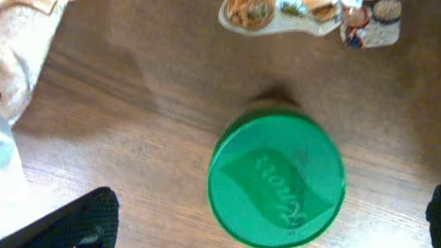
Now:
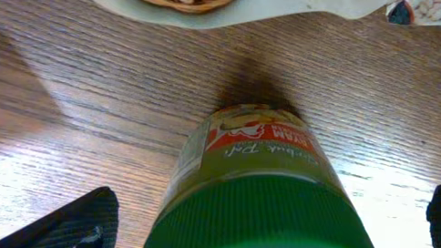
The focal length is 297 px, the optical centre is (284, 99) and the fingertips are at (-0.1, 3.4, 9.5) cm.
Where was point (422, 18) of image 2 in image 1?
[367, 43]
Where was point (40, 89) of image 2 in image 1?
[144, 88]
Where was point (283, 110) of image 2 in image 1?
[290, 103]
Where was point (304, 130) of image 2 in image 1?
[303, 111]
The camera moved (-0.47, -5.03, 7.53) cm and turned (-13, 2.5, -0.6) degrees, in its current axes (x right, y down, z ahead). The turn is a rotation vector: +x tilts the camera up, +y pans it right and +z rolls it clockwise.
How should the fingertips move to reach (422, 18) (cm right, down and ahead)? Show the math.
Same point in image 1: (367, 43)
Lens distortion: small
With the camera's turn undone = (367, 43) rotated by (13, -2.5, 0.6) degrees = (360, -29)
Shift in x = 360 - 422 = -62 px
Pixels from centre = 360 - 284 = 76 px
Depth = (focal length × move right - pixels from centre × move ahead) / shift = (297 × (-0.47) - 76 × 7.53) / (-62) = (-139.59 - 572.28) / (-62) = -711.87 / (-62) = 11.5 cm
Right of the camera = (x - centre x) × depth / focal length = (422 - 284) × 11.5 / 297 = 5.3 cm
Down from the camera = (y - centre y) × depth / focal length = (18 - 99) × 11.5 / 297 = -3.1 cm
From the fingertips = (right, down, depth) - fingertips = (5.3, -3.1, 11.5) - (-0.1, 3.4, 9.5) = (5.4, -6.5, 2.0) cm
Would closing now pinch that exact spot? no
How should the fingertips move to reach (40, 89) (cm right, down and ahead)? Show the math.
Same point in image 1: (144, 88)
Lens distortion: small
With the camera's turn undone = (144, 88) rotated by (13, -2.5, 0.6) degrees = (123, 16)
Shift in x = 123 - 40 = 83 px
Pixels from centre = 123 - 284 = -161 px
Depth = (focal length × move right - pixels from centre × move ahead) / shift = (297 × (-0.47) - (-161) × 7.53) / 83 = (-139.59 - (-1212.33)) / 83 = 1072.74 / 83 = 12.9 cm
Right of the camera ≈ -10.8 cm
Down from the camera ≈ -0.4 cm
From the fingertips = (right, down, depth) - fingertips = (-10.8, -0.4, 12.9) - (-0.1, 3.4, 9.5) = (-10.7, -3.8, 3.4) cm
Would closing now pinch that exact spot? no
